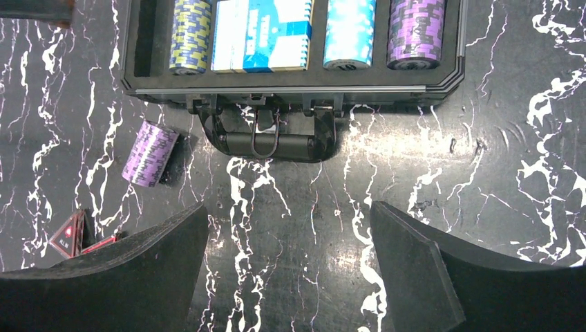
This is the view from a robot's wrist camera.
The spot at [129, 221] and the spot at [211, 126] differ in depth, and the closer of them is the spot at [211, 126].
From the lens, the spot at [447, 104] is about 27.1 cm away.
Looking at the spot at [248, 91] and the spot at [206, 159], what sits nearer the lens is the spot at [248, 91].
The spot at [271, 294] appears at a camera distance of 31.2 cm.
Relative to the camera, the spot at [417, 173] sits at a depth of 27.6 cm.
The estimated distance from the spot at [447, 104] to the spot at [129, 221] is 38.2 cm.
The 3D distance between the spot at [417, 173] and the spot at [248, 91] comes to 17.2 cm.
